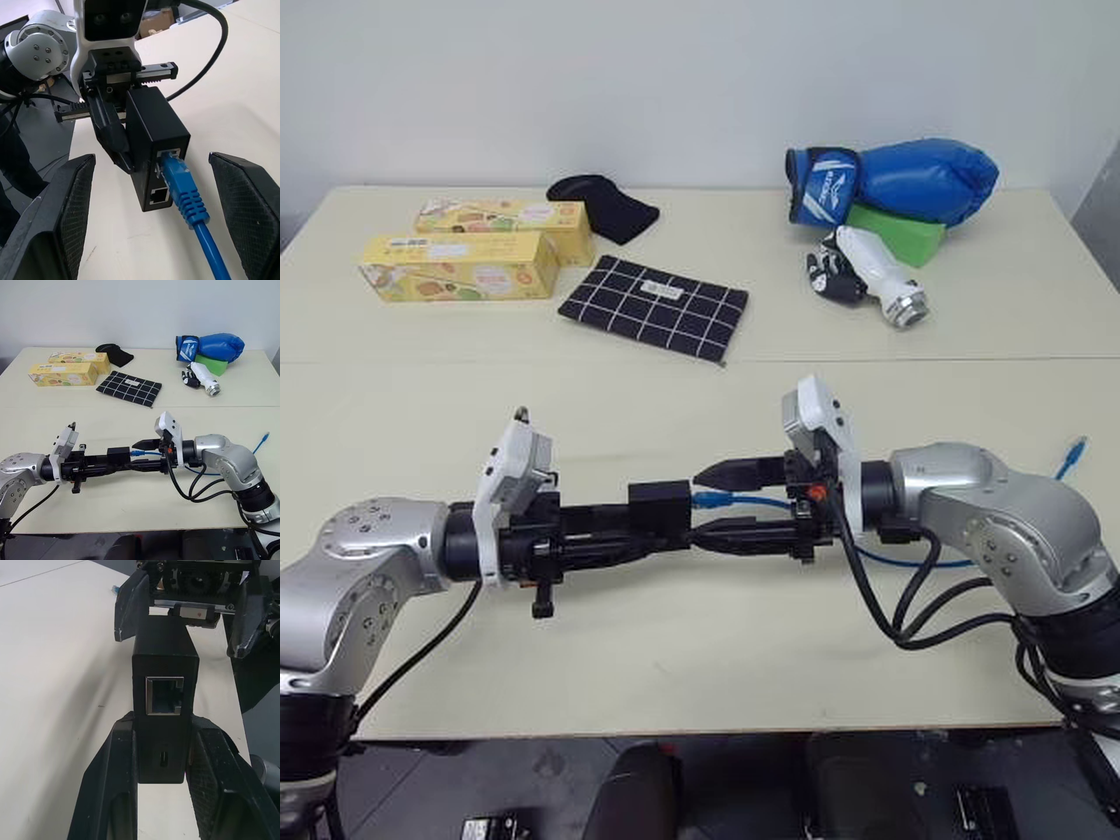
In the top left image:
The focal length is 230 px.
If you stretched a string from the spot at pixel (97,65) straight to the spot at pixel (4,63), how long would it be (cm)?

I get 13.8 cm.

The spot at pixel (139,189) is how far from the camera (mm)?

Maybe 137 mm.

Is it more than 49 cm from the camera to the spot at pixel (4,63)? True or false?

false

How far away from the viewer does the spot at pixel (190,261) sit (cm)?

17.7 cm, roughly.

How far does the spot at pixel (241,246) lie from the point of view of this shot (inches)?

Roughly 3.0 in from the viewpoint.

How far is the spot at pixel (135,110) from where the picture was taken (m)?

The spot at pixel (135,110) sits about 0.125 m away.

